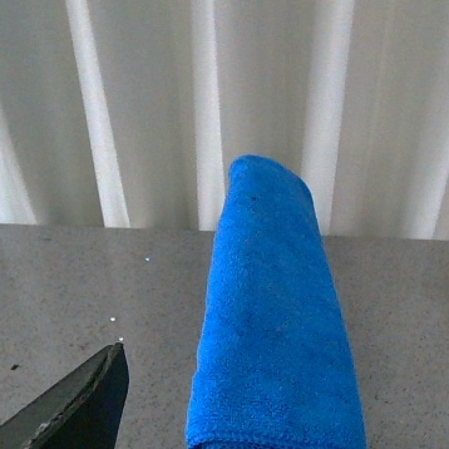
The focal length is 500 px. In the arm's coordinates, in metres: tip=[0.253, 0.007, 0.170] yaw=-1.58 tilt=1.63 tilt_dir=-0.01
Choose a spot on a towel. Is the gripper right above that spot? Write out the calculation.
Towel: pixel (274, 330)
Where the gripper would land: below the picture
Offset right in the picture ≈ -0.009 m
Offset up in the picture ≈ 0.193 m
Picture right, in the arm's axes = (cos(yaw), sin(yaw)) = (cos(-1.58), sin(-1.58)) = (-0.009, -1.000)
Picture up, in the arm's axes = (-sin(yaw), cos(yaw)) = (1.000, -0.009)
Move = offset right · picture right + offset up · picture up = -0.009 · (-0.009, -1.000) + 0.193 · (1.000, -0.009) = (0.193, 0.007) m
Goal = tip + move = (0.253, 0.007) + (0.193, 0.007) = (0.446, 0.014) m
Length of the move = √(0.193² + 0.007²) = 0.193 m
Lined up (within 0.02 m)? 0.193 ≥ 0.02, so no
